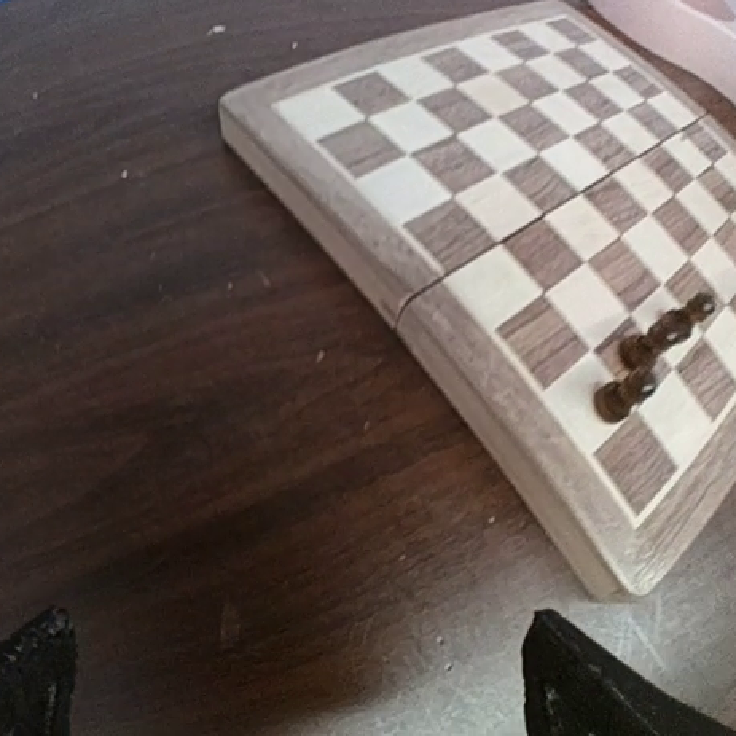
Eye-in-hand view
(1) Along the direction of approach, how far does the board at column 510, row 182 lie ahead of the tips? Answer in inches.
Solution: Around 6.9 inches forward.
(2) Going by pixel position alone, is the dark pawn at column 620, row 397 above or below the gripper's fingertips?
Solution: The dark pawn at column 620, row 397 appears above the gripper's fingertips in the photo.
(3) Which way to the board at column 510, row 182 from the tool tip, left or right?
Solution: It's right for the board at column 510, row 182.
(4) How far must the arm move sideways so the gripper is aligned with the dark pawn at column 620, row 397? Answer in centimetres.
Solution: 11.5 centimetres to the right, approximately.
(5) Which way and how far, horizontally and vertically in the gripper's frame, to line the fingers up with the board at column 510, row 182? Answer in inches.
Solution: Move the gripper 3.7 inches to the right and 2.9 inches up.
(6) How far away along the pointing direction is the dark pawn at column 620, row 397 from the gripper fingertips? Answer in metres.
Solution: About 0.089 metres, forward only.
